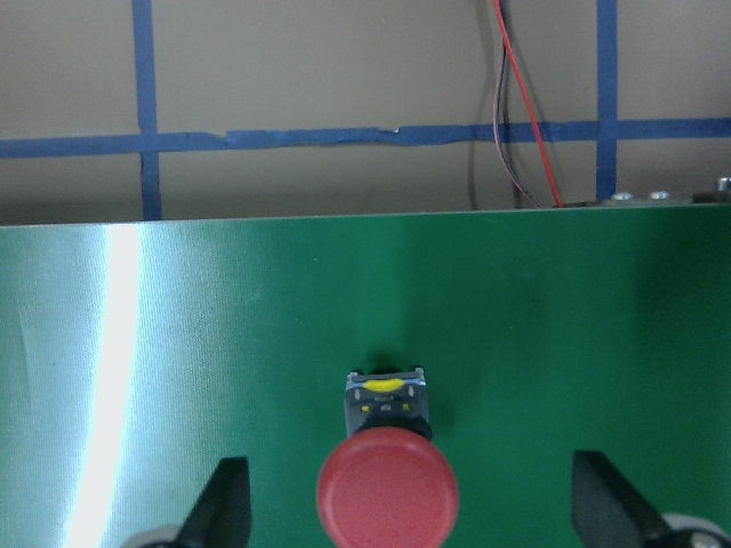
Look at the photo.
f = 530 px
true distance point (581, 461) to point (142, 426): 173 mm
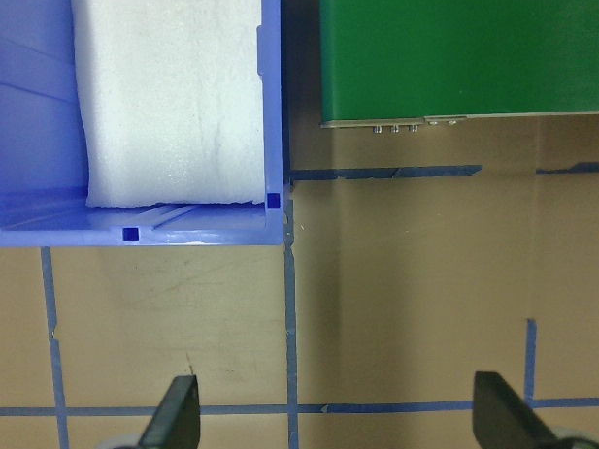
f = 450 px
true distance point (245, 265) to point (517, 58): 294 mm
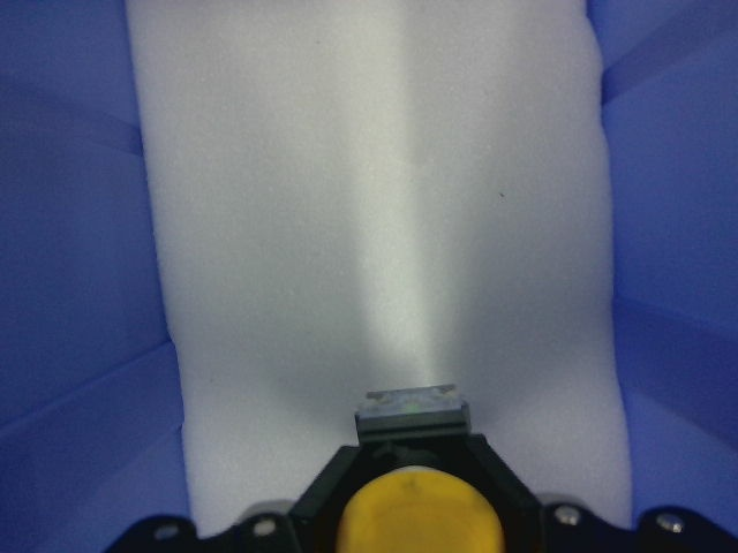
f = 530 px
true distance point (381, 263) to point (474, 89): 73 mm
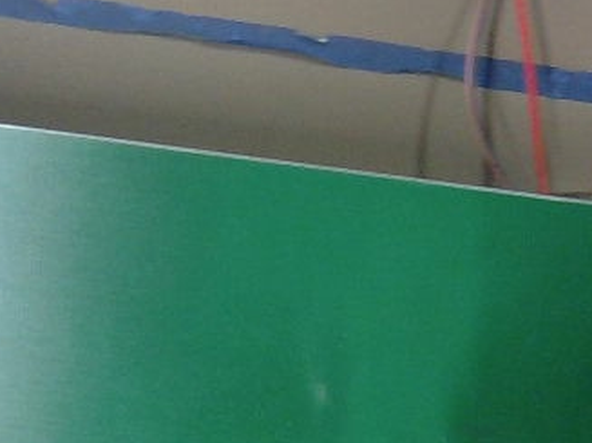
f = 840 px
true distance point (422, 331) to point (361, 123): 91 mm
